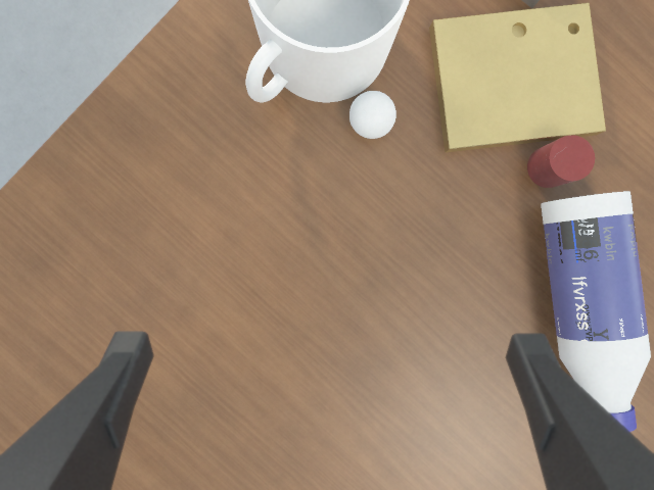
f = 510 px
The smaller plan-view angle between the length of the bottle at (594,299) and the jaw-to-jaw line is 83 degrees.
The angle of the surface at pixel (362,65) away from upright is 1 degree.
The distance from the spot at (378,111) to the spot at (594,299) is 19.1 centimeters.
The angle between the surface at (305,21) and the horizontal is 0 degrees.
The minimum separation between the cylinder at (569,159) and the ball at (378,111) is 10.8 centimeters.
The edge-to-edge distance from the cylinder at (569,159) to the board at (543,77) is 0.4 centimeters.
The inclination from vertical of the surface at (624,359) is 87 degrees.
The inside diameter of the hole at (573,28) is 0.9 centimeters.
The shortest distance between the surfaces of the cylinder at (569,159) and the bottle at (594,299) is 1.2 centimeters.
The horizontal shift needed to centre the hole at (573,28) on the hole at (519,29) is 4.1 centimeters.
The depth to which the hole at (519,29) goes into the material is 0.5 centimeters.
